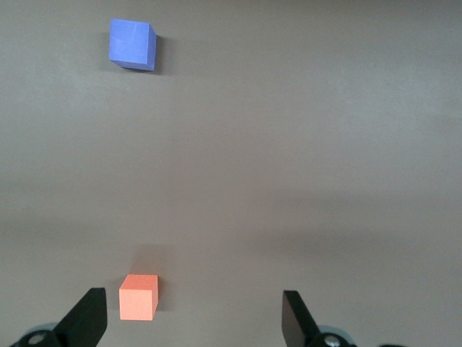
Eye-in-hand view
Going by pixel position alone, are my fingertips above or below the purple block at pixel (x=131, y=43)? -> Below
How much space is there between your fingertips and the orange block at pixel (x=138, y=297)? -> 428 millimeters
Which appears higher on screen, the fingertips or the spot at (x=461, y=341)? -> The fingertips
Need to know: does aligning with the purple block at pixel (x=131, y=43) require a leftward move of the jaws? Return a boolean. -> True
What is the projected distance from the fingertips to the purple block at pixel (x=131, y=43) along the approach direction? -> 322 millimeters
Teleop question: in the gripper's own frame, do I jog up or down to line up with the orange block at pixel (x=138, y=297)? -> Down
